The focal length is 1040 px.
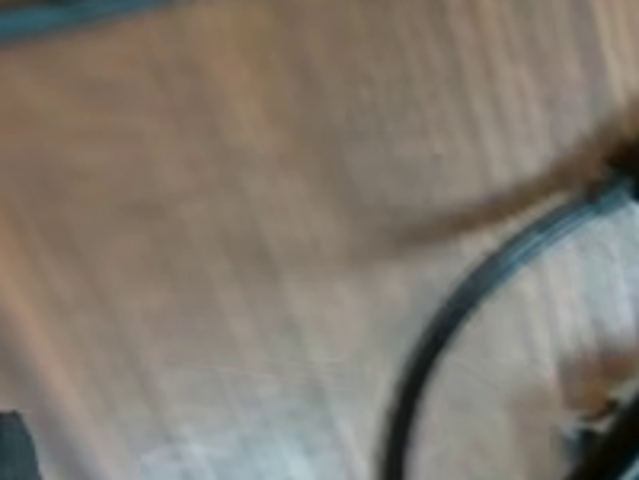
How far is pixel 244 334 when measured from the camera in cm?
21.2

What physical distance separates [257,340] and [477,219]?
0.049 metres

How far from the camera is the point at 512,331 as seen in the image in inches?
8.78

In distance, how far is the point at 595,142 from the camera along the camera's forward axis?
210mm

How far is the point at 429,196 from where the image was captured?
208 millimetres

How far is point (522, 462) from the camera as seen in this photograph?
0.237 m

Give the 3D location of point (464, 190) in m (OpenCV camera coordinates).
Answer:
(0.030, -0.010, 0.209)

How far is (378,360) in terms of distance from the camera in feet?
0.721

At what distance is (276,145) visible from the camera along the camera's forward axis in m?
0.198

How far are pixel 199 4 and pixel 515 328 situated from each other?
0.094 m

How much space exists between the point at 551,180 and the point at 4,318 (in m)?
0.106

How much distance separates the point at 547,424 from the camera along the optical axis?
234mm

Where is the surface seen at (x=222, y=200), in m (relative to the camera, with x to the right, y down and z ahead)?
(-0.017, -0.008, 0.201)

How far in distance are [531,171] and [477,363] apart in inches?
1.72

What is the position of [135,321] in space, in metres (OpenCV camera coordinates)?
(-0.032, 0.014, 0.207)

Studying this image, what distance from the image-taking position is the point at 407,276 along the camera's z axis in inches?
8.42
